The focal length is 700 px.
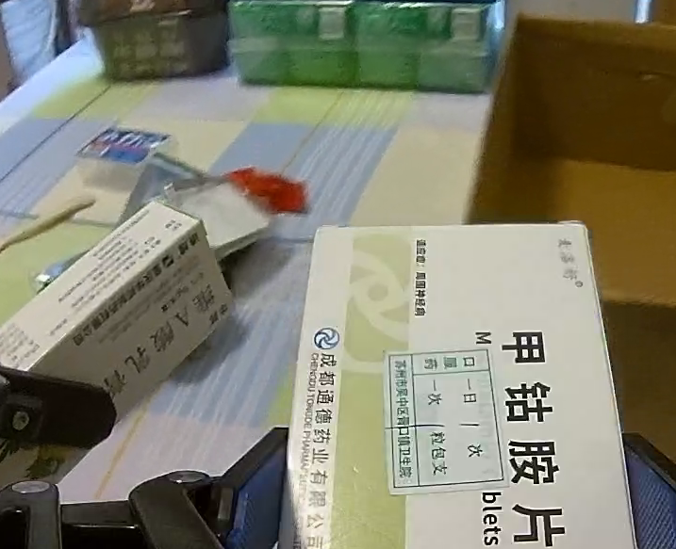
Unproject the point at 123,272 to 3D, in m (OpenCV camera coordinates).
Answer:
(-0.063, -0.001, 0.201)

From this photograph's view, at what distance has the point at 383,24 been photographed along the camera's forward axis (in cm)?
63.9

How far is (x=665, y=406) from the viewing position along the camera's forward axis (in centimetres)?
26.2

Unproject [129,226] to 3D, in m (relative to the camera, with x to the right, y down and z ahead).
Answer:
(-0.066, -0.015, 0.217)

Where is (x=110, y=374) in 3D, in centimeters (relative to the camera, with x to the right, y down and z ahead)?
(-6.8, 2.9, 20.1)

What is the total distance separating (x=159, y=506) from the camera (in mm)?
91

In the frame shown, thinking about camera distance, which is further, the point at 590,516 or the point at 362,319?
the point at 362,319

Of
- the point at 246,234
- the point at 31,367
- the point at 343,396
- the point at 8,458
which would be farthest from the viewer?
the point at 246,234

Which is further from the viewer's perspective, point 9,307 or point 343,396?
point 9,307

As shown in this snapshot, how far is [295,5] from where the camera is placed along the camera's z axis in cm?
65.0

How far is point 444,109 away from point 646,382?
0.436m

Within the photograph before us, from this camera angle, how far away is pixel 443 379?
0.439ft

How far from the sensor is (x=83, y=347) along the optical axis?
191mm

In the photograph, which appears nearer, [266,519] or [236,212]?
[266,519]

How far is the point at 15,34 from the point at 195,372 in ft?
4.776

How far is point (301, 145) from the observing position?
61.3 centimetres

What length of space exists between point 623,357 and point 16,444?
0.692 ft

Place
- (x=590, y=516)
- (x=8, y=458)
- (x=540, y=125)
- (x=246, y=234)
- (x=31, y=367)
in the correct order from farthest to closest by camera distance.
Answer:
(x=540, y=125)
(x=246, y=234)
(x=31, y=367)
(x=8, y=458)
(x=590, y=516)

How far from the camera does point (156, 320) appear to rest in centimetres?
20.9

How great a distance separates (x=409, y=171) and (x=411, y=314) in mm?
430

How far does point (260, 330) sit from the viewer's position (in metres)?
0.437

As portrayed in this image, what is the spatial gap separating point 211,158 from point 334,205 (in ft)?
0.469
